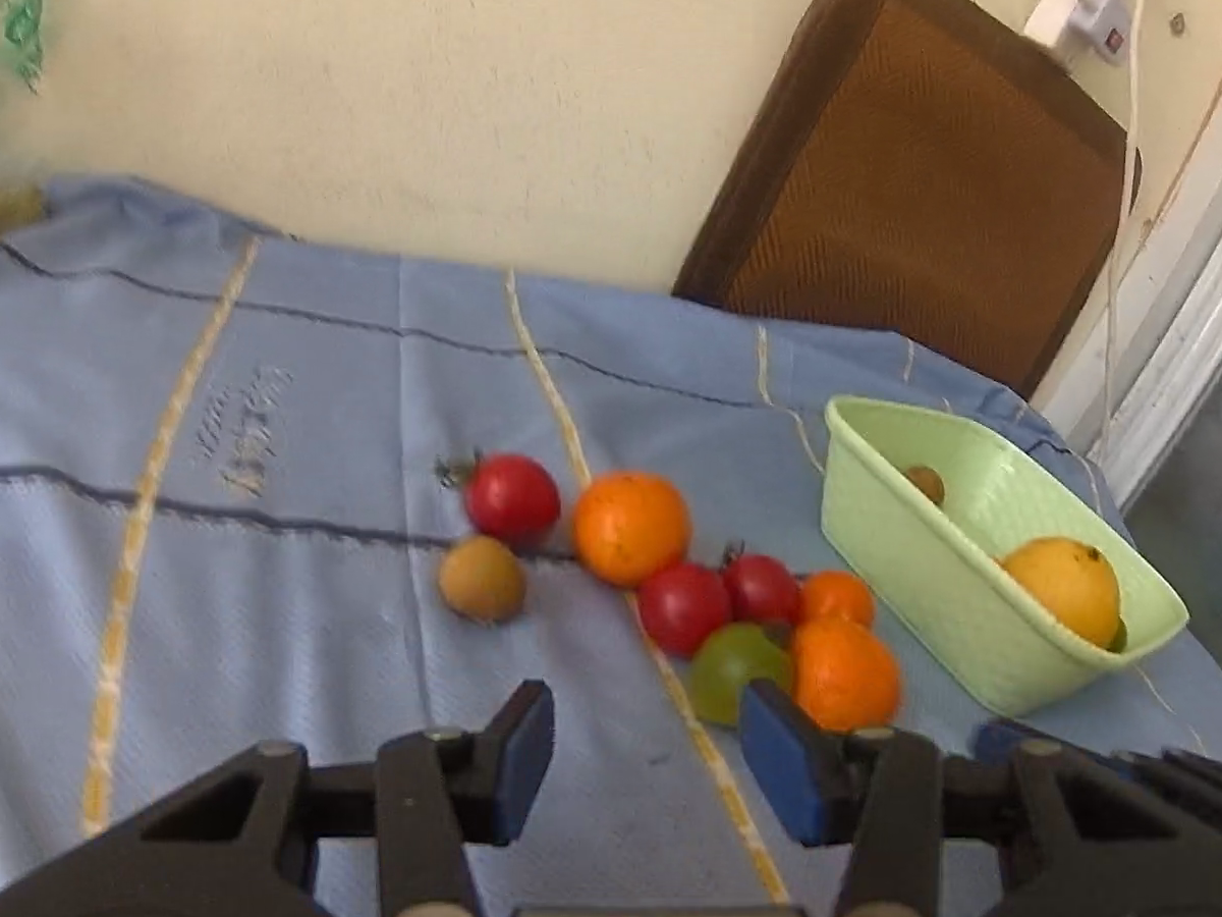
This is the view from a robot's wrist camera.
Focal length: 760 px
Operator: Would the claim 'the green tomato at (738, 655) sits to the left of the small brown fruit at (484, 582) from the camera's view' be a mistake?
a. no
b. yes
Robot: b
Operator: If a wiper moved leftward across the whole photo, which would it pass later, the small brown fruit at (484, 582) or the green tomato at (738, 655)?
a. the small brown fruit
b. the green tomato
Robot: a
